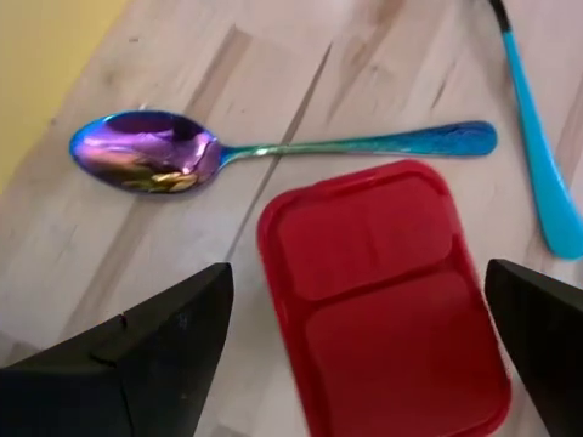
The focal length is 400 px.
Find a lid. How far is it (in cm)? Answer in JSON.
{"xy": [383, 298], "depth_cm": 8.9}
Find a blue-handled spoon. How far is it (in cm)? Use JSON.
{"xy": [541, 145], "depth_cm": 18.5}
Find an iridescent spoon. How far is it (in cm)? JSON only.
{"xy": [143, 153], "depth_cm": 15.0}
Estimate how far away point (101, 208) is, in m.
0.162
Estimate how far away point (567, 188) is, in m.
0.187
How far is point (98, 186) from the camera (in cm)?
16.3
